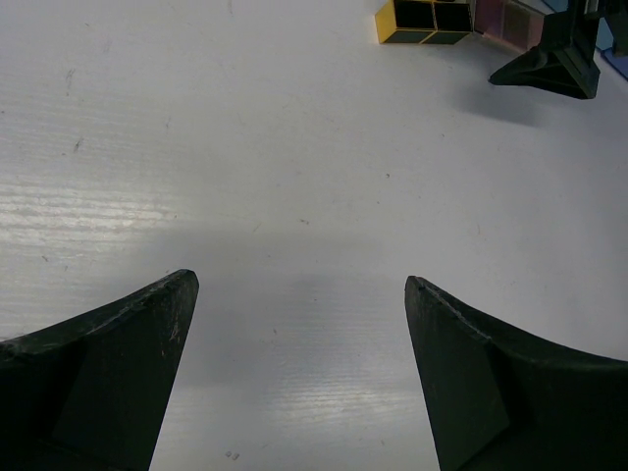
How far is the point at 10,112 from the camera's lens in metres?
0.204

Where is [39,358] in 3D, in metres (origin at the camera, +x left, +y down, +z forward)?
(0.048, 0.021, 0.067)

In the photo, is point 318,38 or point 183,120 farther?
point 318,38

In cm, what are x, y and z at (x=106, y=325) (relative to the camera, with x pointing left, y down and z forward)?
(4.9, 2.0, 9.1)

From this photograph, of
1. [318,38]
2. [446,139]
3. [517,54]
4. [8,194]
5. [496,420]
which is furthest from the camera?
[517,54]

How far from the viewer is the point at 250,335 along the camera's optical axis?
25.2 centimetres

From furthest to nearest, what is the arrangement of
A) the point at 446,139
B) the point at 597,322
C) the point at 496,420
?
1. the point at 597,322
2. the point at 446,139
3. the point at 496,420

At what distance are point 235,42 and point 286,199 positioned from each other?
10.8 cm

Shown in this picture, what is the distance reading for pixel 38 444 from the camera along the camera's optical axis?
6.9cm

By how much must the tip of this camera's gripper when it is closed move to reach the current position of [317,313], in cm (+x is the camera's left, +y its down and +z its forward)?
(-0.8, 3.6, 12.1)

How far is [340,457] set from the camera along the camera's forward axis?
0.906ft

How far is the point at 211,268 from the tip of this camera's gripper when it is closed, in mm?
111

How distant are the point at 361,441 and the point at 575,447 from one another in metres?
0.255

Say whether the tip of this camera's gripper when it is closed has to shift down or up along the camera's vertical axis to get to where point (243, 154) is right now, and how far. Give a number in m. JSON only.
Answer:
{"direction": "up", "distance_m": 0.072}

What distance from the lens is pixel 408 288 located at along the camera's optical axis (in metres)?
0.145

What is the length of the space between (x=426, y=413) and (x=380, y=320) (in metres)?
0.089

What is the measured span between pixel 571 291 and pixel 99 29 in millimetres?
441

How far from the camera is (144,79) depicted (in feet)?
0.753

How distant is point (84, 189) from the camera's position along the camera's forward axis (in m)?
0.217

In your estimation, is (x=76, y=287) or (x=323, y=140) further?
(x=323, y=140)

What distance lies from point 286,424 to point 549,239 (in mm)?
291

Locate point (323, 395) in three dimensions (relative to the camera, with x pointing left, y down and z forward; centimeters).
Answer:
(-0.7, 11.1, 27.2)

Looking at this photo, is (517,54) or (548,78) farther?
(517,54)

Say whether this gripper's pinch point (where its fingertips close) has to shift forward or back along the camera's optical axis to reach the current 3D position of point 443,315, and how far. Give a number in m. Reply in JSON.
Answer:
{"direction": "back", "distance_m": 0.044}

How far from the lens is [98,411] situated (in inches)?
3.33

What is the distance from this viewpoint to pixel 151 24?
0.759 ft

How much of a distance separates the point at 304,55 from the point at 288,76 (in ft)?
0.067
